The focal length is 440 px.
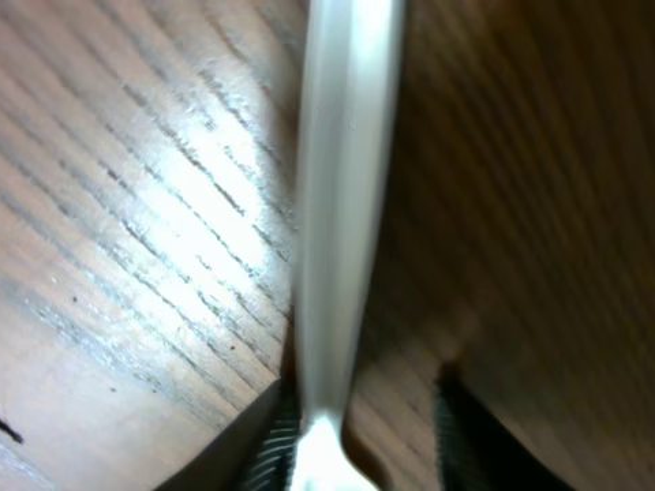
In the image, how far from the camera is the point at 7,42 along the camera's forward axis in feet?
0.219

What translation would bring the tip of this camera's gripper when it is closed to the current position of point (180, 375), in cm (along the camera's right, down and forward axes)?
(-3.8, -0.5, 0.4)

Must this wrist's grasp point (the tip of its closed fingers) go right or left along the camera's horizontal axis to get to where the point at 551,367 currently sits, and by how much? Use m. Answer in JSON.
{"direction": "right", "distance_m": 0.039}

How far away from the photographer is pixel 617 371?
0.280ft

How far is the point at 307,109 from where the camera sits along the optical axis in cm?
6.3

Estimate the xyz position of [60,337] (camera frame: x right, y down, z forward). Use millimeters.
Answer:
(-56, 19, 96)

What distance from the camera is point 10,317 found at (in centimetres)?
9.5

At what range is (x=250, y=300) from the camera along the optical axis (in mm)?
86

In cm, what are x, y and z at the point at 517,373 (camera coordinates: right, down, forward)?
(3.9, 2.6, 8.8)

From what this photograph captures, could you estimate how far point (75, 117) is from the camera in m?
0.071

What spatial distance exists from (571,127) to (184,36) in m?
0.057

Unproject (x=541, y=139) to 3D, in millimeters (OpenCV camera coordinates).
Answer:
(32, -16, 64)

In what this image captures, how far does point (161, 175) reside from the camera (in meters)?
0.074

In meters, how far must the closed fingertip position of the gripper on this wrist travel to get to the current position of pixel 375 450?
0.019

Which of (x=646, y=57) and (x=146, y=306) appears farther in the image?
(x=146, y=306)

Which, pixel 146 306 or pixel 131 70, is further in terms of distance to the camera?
pixel 146 306

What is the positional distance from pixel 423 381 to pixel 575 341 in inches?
1.22

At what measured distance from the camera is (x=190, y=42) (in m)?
0.064

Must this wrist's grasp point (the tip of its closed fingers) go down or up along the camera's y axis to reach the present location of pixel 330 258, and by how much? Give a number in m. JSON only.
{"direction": "up", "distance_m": 0.032}

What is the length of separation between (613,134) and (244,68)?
5.5 cm

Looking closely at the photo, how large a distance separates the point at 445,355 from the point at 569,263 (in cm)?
3.0

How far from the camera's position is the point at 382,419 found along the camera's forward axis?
99mm

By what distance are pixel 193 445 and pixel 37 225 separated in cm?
6.3

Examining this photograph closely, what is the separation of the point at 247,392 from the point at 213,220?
0.140ft

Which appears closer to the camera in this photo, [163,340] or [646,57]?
[646,57]
